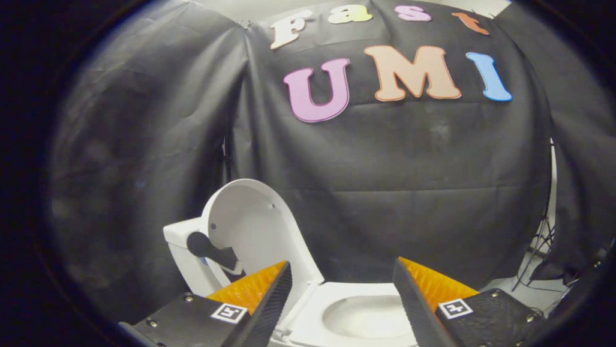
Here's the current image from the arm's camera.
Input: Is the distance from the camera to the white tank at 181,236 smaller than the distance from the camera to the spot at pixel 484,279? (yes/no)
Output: yes
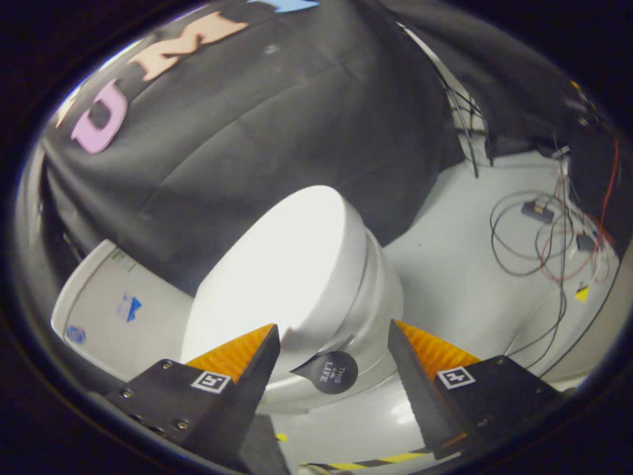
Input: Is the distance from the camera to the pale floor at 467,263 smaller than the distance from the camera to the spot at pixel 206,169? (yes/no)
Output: yes
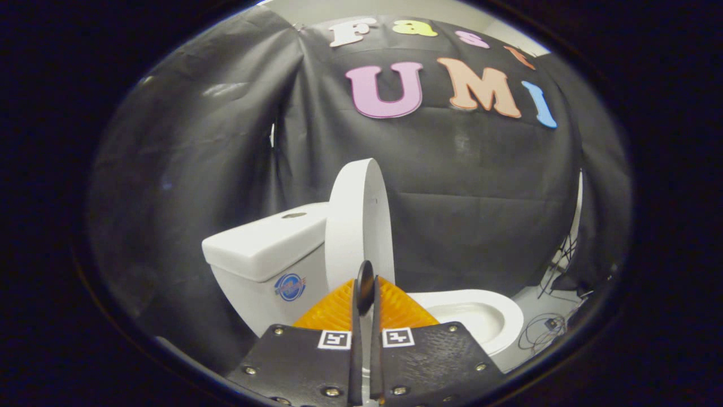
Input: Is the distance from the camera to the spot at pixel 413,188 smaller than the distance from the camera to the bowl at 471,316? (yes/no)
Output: no
